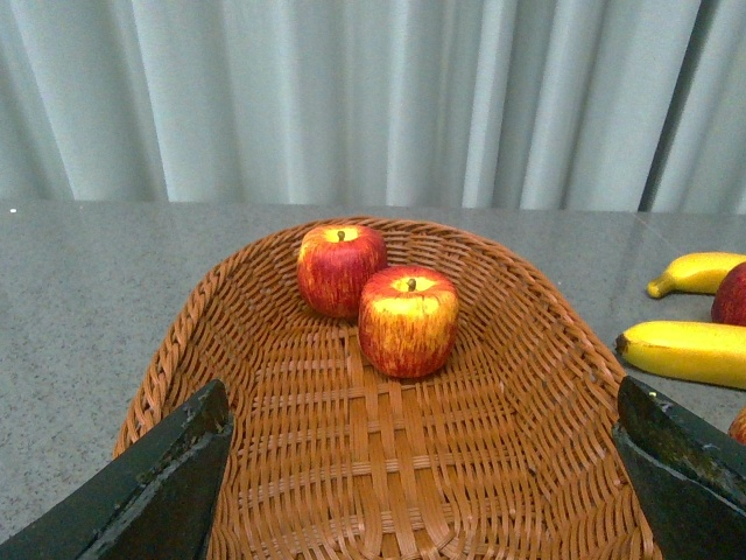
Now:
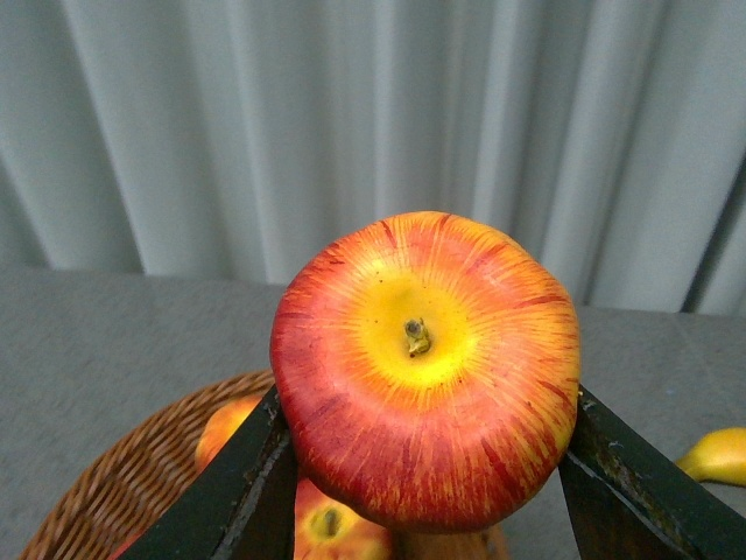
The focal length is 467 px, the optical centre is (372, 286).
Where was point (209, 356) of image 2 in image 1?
hidden
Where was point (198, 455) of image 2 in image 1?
[303, 255]
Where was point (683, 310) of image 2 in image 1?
[640, 211]
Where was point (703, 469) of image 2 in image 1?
[672, 282]
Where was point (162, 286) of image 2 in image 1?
[190, 208]
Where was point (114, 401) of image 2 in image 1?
[181, 275]
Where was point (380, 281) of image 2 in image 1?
out of view
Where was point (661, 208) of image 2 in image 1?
[620, 118]
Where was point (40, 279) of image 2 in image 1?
[67, 207]
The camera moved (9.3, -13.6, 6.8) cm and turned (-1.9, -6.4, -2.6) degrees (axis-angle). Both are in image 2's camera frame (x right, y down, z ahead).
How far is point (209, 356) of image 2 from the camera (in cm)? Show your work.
Same point in image 1: hidden, so can't triangulate
Estimated depth ≈ 46.1 cm
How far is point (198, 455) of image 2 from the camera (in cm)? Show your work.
Same point in image 1: (303, 255)
Lens distortion: small
With the camera's turn undone = (303, 255) rotated by (1.9, 6.4, 2.6) degrees = (357, 238)
Parallax in y = 238 - 455 = -217 px
Pixels from centre = 238 - 286 = -48 px
Depth = (focal length × move down - pixels from centre × move ahead) / parallax = (467 × (-13.6) - (-48) × 6.8) / (-217) = (-6351.2 - (-326.4)) / (-217) = -6024.8 / (-217) = 27.8 cm
